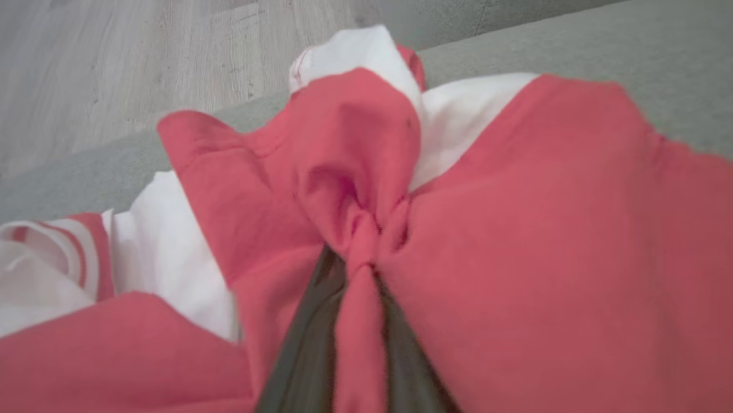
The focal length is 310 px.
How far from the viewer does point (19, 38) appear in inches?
33.71

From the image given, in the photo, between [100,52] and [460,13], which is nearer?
[460,13]

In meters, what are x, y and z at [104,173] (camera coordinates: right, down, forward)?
(-0.144, -0.018, 0.165)

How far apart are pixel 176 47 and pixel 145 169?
785mm

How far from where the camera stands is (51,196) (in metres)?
0.16

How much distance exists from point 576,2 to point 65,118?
95.1 cm

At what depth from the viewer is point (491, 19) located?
288mm

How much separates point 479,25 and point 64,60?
1064 mm

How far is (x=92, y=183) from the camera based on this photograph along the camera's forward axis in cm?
16.2

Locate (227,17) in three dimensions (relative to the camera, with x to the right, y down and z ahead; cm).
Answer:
(-35.7, -48.8, 79.3)

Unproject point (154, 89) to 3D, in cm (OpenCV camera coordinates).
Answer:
(-49.2, -27.2, 70.6)

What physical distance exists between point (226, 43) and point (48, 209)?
73.6 centimetres

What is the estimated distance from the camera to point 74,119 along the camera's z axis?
26.29 inches

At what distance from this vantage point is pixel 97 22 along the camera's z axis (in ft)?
2.76

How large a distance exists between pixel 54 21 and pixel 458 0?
123.6 centimetres

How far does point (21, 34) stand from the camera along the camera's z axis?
861mm

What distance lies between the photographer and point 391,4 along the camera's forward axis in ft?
1.16

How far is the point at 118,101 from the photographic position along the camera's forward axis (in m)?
0.69

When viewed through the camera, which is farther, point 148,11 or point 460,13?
point 148,11

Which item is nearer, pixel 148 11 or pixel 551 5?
pixel 551 5

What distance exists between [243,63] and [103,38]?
454 millimetres
